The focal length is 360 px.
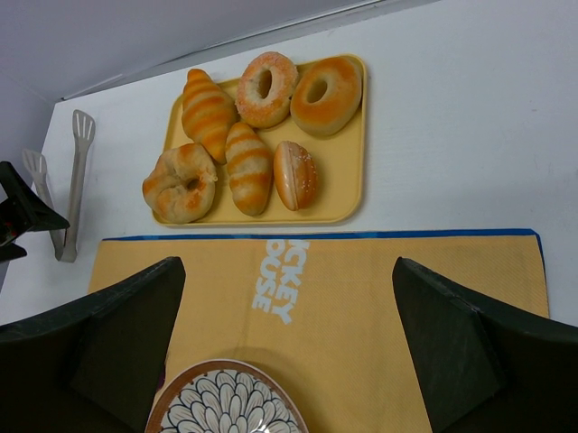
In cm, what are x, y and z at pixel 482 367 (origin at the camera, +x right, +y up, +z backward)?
(4.4, -3.4, -7.8)

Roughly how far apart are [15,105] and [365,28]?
2.264ft

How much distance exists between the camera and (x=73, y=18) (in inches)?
22.24

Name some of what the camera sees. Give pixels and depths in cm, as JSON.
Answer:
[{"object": "bread", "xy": [181, 183], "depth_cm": 47.3}, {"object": "tray", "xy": [341, 176], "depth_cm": 41.0}]

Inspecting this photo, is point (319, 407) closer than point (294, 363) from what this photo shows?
Yes

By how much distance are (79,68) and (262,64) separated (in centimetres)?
43.2

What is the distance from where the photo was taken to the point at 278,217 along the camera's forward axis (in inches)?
16.88

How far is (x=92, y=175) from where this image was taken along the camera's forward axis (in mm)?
617

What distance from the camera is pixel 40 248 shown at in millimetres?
622

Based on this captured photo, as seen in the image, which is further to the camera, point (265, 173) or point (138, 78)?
point (138, 78)

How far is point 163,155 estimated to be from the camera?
48.4 centimetres

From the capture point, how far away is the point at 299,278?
15.59 inches

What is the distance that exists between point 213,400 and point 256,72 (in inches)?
15.57

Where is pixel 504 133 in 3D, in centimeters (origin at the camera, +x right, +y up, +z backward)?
(21.6, 8.0, -34.9)

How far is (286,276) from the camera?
1.321 ft

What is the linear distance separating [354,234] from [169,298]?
0.914 ft

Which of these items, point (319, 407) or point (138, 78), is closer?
point (319, 407)

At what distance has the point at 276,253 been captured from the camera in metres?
0.42
